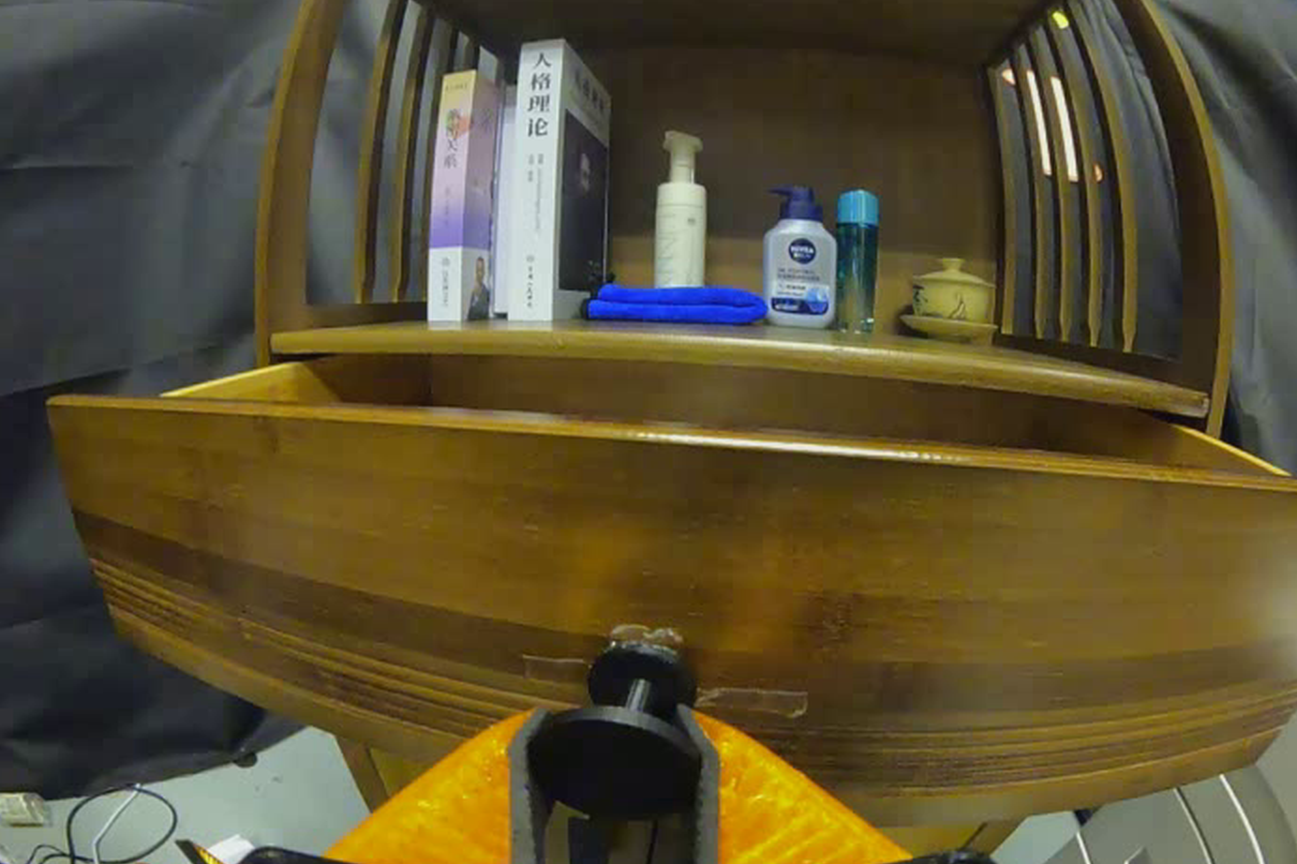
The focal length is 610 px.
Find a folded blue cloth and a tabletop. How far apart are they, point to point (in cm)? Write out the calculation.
Folded blue cloth: pixel (673, 306), depth ≈ 44.6 cm
Tabletop: pixel (1101, 375), depth ≈ 24.8 cm
Gap in the image plane ≈ 23.0 cm
Depth gap = 44.6 − 24.8 = 19.8 cm
Total distance = √(gap in the image plane² + depth gap²) = √(23.0² + 19.8²) = 30.3 cm
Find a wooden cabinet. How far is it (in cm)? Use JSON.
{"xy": [295, 154], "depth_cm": 30.1}
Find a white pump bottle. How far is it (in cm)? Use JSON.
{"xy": [681, 214], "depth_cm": 47.5}
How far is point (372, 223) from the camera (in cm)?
40.0
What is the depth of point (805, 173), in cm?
53.1
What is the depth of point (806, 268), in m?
0.46
